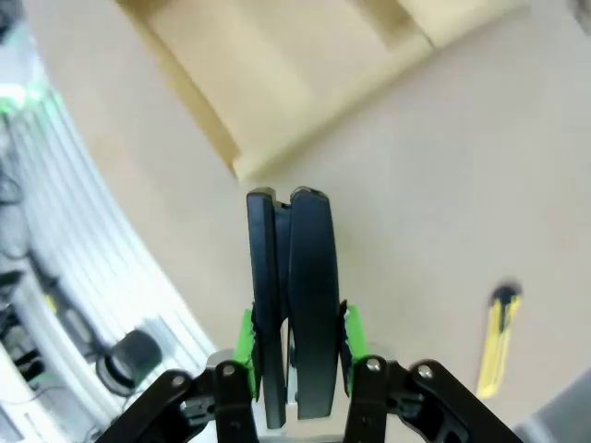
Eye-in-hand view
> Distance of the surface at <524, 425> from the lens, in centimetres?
35.3 centimetres.
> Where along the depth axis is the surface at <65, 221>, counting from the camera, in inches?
20.4 inches.
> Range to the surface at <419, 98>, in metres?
0.303 metres.
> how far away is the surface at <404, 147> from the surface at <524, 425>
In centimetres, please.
44.3 centimetres.
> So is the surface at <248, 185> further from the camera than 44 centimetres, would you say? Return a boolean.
False
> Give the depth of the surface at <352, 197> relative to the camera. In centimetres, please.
32.6 centimetres.
